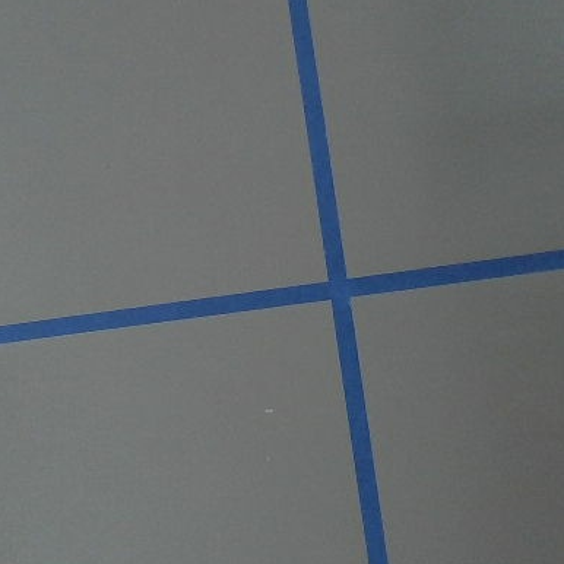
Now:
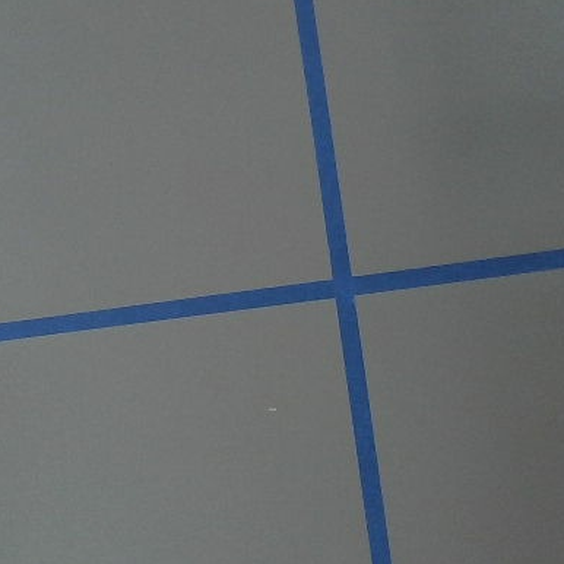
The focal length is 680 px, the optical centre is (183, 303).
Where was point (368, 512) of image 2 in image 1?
[365, 513]
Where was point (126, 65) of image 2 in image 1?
[123, 69]
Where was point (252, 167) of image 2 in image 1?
[248, 170]
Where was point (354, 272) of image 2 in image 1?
[349, 274]
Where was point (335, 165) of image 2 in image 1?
[330, 168]
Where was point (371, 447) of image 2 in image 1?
[368, 448]
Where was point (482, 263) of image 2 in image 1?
[477, 265]
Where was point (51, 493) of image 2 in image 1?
[49, 495]
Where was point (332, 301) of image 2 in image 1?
[328, 303]
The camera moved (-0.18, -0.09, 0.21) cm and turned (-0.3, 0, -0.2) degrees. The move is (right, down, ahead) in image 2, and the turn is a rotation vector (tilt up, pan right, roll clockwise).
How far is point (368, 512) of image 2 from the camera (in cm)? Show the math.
Same point in image 1: (365, 513)
Lens distortion: small
Without the rotation = (365, 513) rotated by (0.3, 0, 0.2) degrees = (364, 510)
Shift in x = 364 - 368 = -4 px, too small to triangulate
Depth ≈ 35.5 cm
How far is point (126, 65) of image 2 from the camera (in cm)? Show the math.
Same point in image 1: (123, 69)
Lens distortion: small
Without the rotation = (123, 69) rotated by (0.3, 0, 0.2) degrees = (124, 65)
Shift in x = 124 - 126 = -2 px, too small to triangulate
Depth ≈ 37.5 cm
